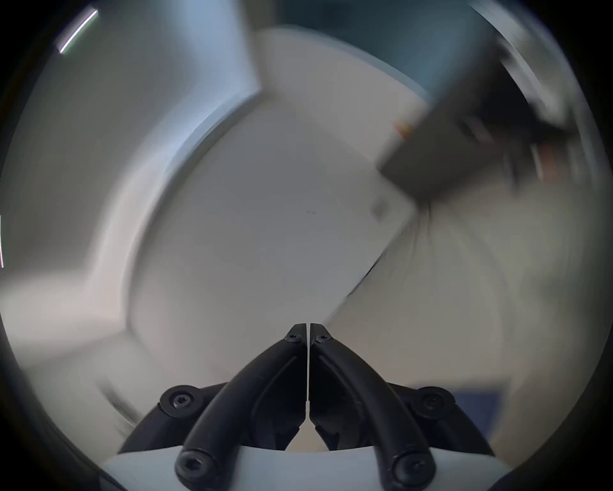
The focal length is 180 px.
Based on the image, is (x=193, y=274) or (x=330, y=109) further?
(x=193, y=274)

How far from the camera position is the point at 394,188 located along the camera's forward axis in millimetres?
1363

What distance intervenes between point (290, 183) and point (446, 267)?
1.241m

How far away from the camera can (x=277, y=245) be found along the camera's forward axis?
1.412 meters

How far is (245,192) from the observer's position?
143.7cm

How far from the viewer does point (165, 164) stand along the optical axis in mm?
1303

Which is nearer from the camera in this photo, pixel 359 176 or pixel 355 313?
pixel 355 313

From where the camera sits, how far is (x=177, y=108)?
1207 mm

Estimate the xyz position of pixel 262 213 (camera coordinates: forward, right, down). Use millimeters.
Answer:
(1424, -357, -264)

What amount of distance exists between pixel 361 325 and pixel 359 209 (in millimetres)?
884

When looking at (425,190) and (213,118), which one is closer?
(425,190)

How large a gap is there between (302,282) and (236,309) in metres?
0.626

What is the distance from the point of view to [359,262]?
4.488ft

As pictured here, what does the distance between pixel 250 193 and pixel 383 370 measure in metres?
1.469

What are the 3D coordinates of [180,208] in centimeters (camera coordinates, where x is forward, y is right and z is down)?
(147.4, -123.5, -36.9)

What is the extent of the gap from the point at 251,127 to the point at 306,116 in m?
0.529

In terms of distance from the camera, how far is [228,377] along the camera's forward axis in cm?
142.1

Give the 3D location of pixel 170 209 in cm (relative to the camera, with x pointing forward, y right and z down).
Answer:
(148.2, -138.1, -37.0)

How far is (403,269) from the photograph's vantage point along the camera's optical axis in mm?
841

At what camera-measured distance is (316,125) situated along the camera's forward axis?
1418mm

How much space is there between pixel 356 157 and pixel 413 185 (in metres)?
0.531
